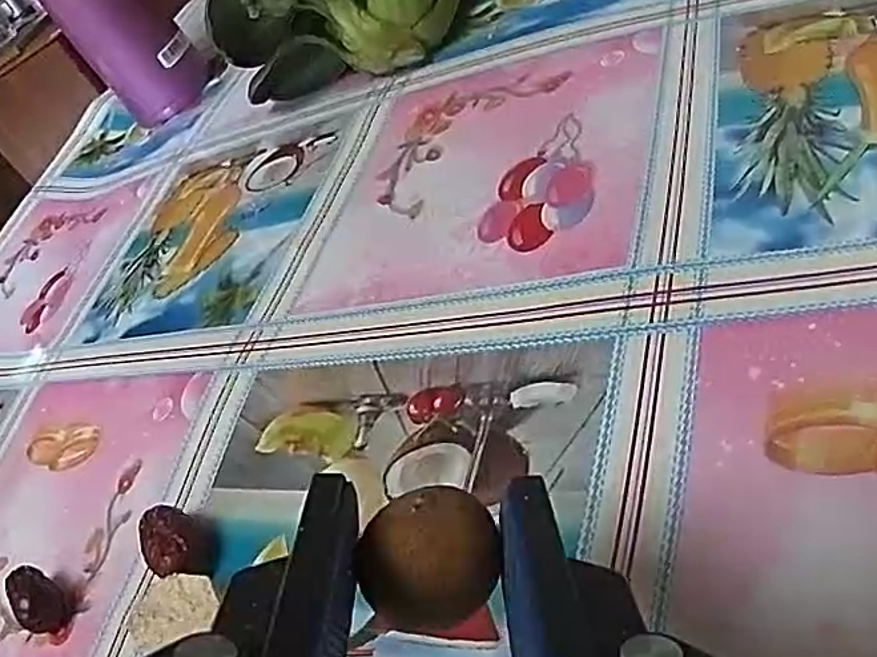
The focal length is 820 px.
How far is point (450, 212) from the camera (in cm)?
27.9
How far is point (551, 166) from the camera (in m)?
0.27
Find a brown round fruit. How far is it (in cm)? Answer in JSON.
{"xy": [425, 553], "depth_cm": 11.4}
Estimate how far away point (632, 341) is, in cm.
20.0
